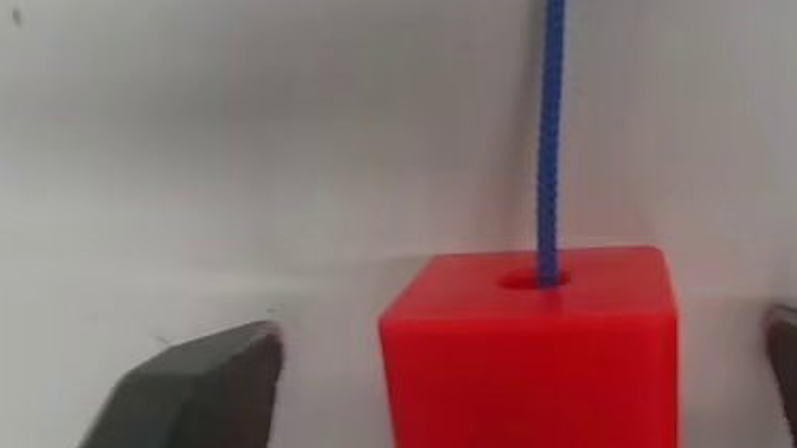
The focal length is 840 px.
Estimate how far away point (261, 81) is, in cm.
10.5
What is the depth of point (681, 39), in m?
0.097
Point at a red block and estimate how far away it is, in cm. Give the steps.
Position in the image: (533, 396)
Edges: (392, 415), (677, 415)
Span in pixels = 677 - 392 = 285 px
Physical span ≈ 2.8 cm
Distance from the camera = focal length · physical span / span in pixels = 840 · 2.8 / 285 = 8.3 cm
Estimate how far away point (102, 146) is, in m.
0.111
